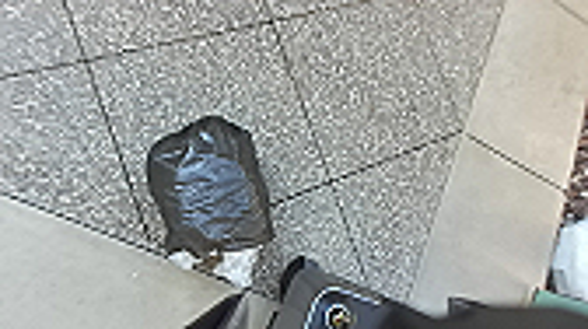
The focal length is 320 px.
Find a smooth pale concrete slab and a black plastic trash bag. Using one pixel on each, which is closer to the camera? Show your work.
Smooth pale concrete slab: pixel (78, 264), depth ≈ 82.1 cm
Black plastic trash bag: pixel (211, 187), depth ≈ 70.0 cm
Comparison: 70.0 < 82.1
Closer: black plastic trash bag
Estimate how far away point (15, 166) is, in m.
0.820
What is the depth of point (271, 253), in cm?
95.9
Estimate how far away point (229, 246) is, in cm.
70.5
